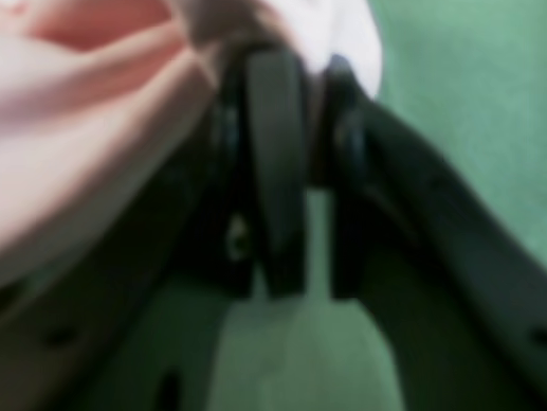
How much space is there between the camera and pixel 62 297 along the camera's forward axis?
0.068 metres

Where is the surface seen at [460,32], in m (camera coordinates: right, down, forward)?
(0.078, -0.072, 0.231)

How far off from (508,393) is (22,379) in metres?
0.045

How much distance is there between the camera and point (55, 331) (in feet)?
0.206

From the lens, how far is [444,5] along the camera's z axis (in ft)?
0.760

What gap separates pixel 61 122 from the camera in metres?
0.171

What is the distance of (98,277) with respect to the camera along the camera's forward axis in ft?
0.231

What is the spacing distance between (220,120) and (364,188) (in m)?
0.028

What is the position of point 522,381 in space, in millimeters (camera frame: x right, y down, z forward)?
(23, 16, 54)

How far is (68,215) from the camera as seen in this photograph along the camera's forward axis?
0.549 ft

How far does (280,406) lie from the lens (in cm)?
22.4

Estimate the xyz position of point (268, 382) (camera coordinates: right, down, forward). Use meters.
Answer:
(-0.001, 0.064, 0.224)

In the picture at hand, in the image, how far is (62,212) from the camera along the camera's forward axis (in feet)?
0.548

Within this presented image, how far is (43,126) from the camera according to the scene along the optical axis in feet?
0.564
